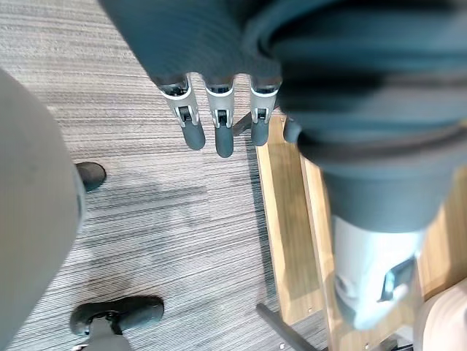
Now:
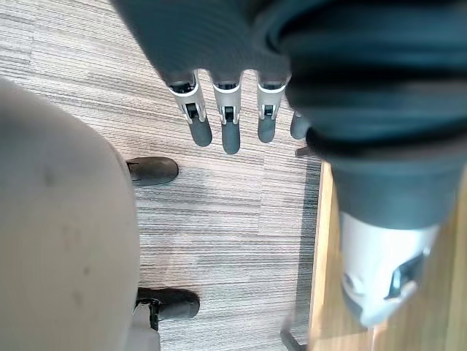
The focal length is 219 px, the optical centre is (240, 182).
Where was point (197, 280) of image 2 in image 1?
[156, 280]
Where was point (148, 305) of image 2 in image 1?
[105, 318]
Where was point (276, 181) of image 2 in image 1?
[218, 164]
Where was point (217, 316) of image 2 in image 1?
[187, 310]
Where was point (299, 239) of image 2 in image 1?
[254, 214]
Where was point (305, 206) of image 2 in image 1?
[253, 181]
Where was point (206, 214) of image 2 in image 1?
[149, 212]
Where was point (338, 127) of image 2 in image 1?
on the gripper
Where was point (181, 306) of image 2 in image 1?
[143, 311]
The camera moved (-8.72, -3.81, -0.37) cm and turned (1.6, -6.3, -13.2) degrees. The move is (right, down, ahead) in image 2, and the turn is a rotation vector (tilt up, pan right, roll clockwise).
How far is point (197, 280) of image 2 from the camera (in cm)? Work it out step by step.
Match in image 1: (156, 280)
Lens distortion: small
Without the rotation = (156, 280) rotated by (-1.6, 6.3, 13.2) degrees = (162, 265)
Parallax in x = 162 − 197 = -35 px
Pixels from centre = 162 − 240 = -78 px
Depth = (focal length × move right − pixels from centre × move ahead) / parallax = (219 × (-8.72) − (-78) × (-0.37)) / (-35) = (-1909.68 − 28.86) / (-35) = -1938.54 / (-35) = 55.4 cm
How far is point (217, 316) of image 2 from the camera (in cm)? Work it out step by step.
Match in image 1: (187, 310)
Lens distortion: small
Without the rotation = (187, 310) rotated by (-1.6, 6.3, 13.2) degrees = (183, 302)
Parallax in x = 183 − 217 = -34 px
Pixels from centre = 183 − 240 = -57 px
Depth = (focal length × move right − pixels from centre × move ahead) / parallax = (219 × (-8.72) − (-57) × (-0.37)) / (-34) = (-1909.68 − 21.09) / (-34) = -1930.77 / (-34) = 56.8 cm
